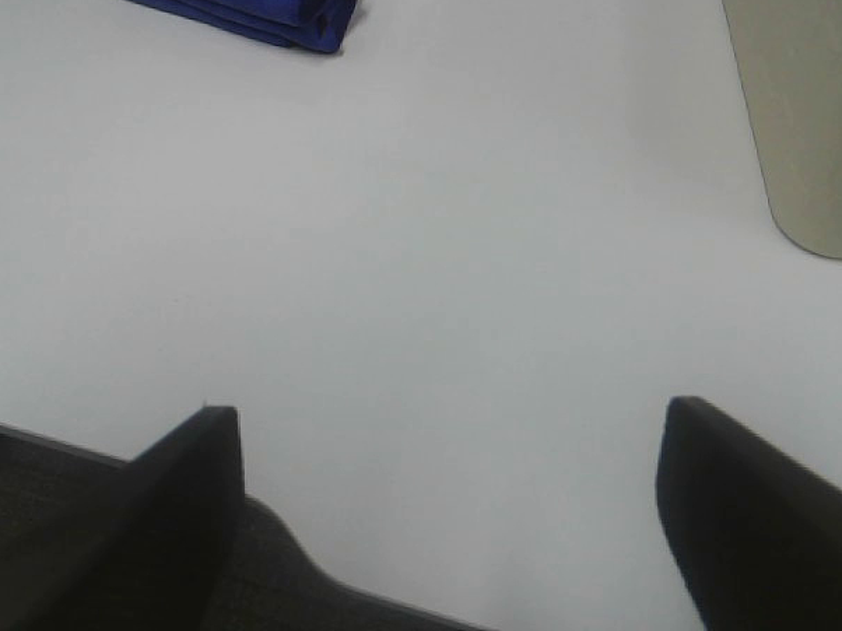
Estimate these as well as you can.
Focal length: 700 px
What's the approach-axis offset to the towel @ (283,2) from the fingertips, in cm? 36.6 centimeters
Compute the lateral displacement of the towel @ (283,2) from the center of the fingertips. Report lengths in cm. left: 9.3 centimeters
